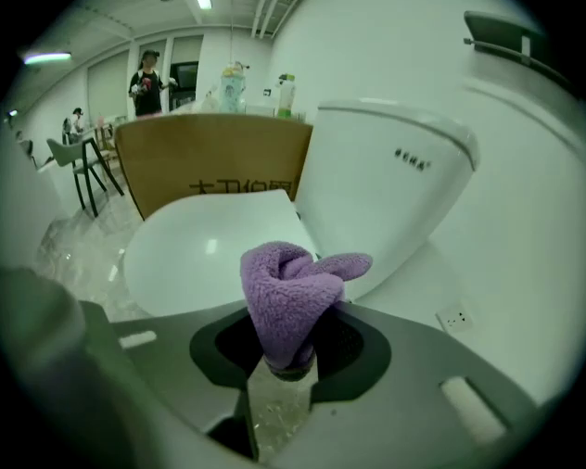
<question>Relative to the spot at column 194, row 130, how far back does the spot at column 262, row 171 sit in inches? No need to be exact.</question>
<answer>About 6 inches</answer>
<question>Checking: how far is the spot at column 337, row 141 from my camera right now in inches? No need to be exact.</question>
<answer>About 10 inches</answer>
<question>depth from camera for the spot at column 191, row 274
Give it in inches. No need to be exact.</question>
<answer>About 9 inches</answer>
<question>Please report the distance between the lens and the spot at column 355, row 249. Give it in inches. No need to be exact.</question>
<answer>About 10 inches</answer>
